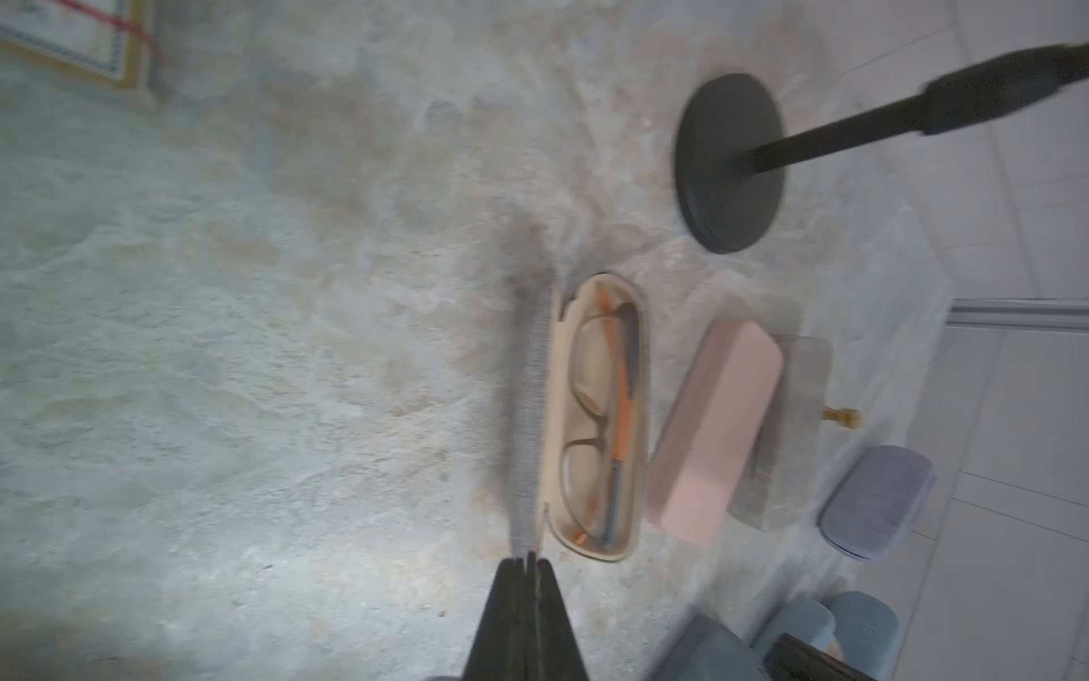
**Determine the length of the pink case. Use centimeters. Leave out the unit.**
15.6

